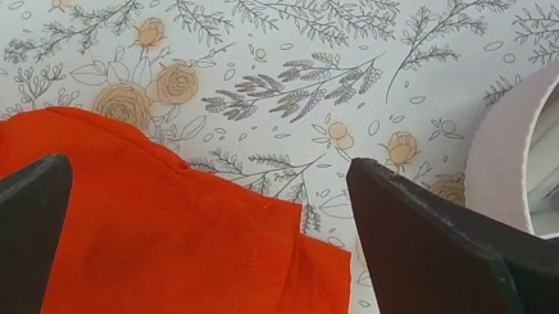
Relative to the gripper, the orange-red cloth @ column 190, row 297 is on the left.
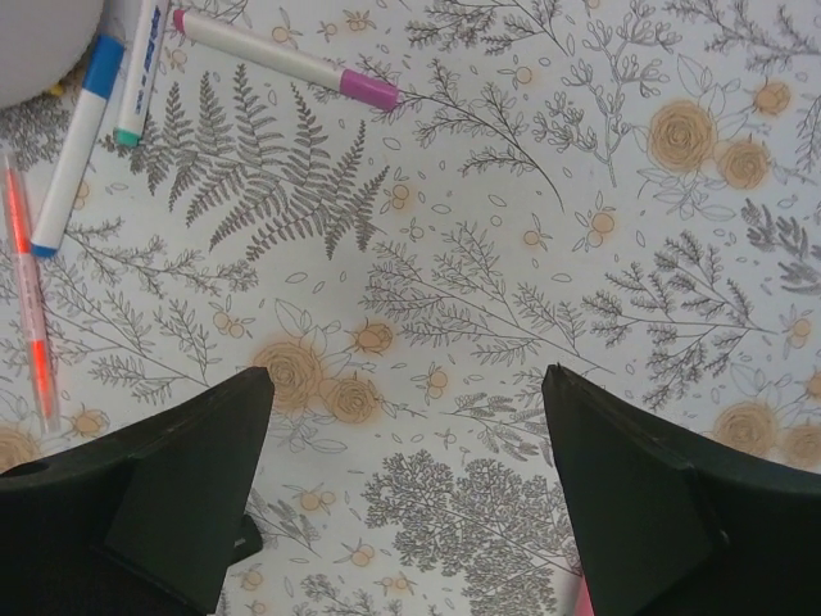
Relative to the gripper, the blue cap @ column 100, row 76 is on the left.
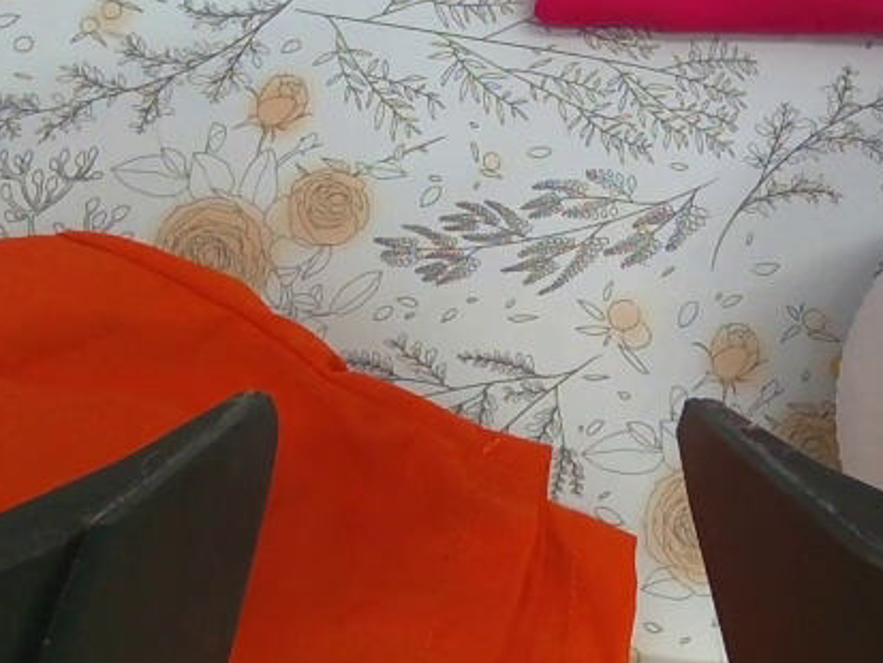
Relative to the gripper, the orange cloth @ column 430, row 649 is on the left.
